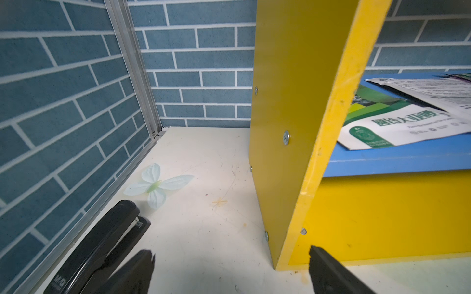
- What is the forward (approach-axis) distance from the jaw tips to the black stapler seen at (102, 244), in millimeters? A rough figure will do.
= 55
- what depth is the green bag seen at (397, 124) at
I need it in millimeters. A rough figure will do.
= 122
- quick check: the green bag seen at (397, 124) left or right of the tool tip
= right
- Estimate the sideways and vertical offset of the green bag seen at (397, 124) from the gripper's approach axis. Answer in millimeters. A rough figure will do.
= 124 to the right, then 54 up
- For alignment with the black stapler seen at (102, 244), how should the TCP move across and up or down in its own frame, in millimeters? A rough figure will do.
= 136 to the left, then 68 down
